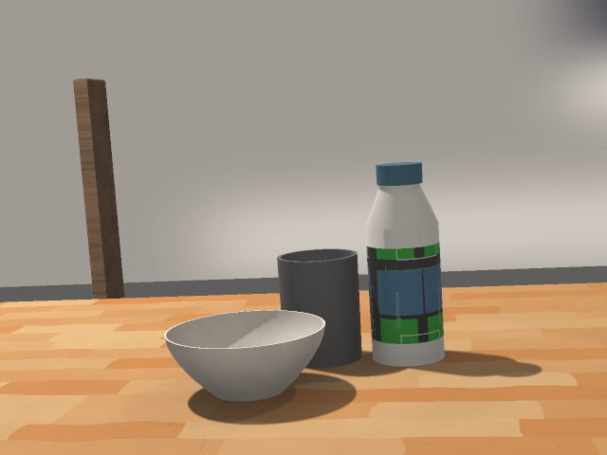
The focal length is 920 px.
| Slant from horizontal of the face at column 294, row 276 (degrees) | 90 |
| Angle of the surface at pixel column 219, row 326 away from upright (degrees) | 21 |
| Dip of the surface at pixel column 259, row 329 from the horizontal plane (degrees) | 62 |
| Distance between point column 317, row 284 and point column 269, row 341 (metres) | 0.048 |
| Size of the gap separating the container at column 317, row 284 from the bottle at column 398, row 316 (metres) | 0.007 |
